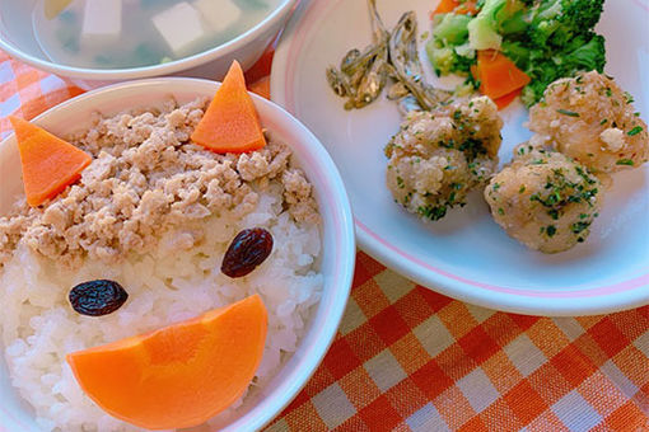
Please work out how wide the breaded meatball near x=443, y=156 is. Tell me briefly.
Roughly 3.2 cm.

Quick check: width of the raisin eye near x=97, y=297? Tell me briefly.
My estimate is 1.0 cm.

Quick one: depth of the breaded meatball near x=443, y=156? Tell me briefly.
It's 27.9 cm away.

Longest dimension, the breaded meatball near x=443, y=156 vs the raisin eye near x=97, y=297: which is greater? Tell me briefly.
Looks like the breaded meatball.

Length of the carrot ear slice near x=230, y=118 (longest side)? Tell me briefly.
Roughly 2.7 cm at its longest.

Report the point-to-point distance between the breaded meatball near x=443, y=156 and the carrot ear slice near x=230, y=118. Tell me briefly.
They're about 7.2 cm apart.

